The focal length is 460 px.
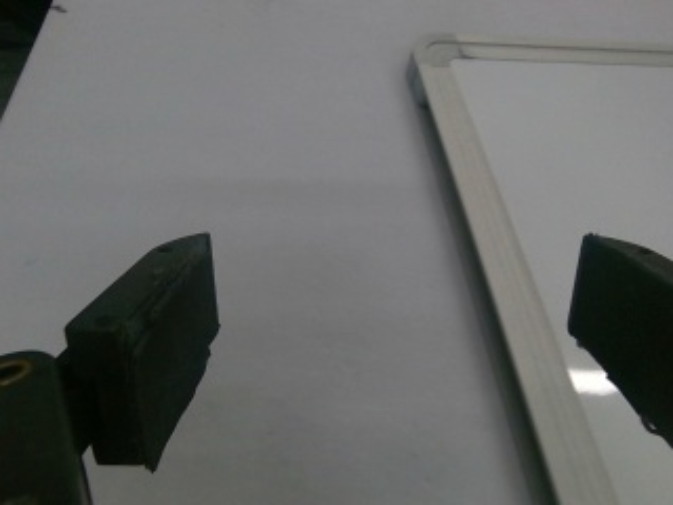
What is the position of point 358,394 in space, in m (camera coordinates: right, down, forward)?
(0.007, 0.043, 0.139)

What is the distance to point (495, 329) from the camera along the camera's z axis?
0.151 meters

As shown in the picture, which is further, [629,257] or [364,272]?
[364,272]

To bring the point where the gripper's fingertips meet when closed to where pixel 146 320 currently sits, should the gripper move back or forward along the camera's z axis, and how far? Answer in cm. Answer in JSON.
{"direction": "back", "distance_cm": 4.3}

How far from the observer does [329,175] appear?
0.185 meters

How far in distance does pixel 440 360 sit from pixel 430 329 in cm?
1.1

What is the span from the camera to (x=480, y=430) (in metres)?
0.137

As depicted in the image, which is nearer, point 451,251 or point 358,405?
point 358,405

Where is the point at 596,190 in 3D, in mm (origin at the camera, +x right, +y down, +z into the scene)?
(108, -26, 187)

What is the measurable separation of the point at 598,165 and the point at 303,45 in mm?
150

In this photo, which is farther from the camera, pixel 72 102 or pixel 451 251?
pixel 72 102

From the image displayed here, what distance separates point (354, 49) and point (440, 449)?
0.190 meters

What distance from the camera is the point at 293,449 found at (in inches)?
5.09

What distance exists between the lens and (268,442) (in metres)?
0.130

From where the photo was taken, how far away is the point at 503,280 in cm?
15.1

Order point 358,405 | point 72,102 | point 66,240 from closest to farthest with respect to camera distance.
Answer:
point 358,405
point 66,240
point 72,102

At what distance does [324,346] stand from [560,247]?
96 mm

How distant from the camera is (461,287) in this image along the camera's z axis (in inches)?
6.41

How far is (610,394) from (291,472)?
0.332ft

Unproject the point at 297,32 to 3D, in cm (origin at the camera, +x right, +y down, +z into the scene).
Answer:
(-2.0, -11.3, 23.5)

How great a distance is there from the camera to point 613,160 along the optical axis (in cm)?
19.8

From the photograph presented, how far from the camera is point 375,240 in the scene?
0.170 m

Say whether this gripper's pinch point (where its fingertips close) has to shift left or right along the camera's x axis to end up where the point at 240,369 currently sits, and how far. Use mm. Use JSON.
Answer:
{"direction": "left", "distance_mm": 42}

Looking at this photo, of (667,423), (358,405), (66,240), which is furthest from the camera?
(66,240)

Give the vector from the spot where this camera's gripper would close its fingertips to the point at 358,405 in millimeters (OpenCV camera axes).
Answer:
(-6, 44, 26)

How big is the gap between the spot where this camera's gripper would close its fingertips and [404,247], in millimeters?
60

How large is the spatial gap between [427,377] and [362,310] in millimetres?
30
